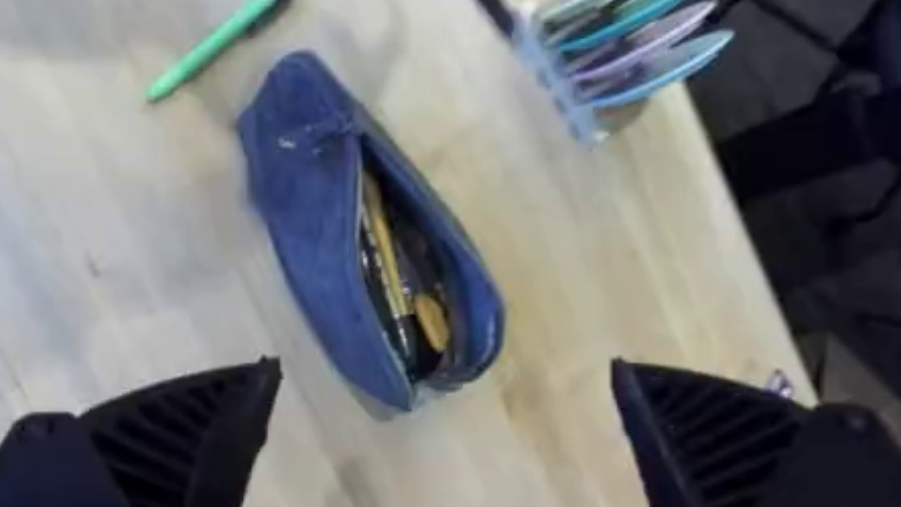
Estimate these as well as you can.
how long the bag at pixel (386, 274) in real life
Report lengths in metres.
My estimate is 0.232 m.
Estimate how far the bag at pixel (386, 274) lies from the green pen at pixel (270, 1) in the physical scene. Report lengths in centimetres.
I'd say 20.1 cm.
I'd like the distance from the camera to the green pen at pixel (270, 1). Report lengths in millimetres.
It's roughly 498 mm from the lens.
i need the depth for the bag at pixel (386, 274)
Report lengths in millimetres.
I'd estimate 487 mm.
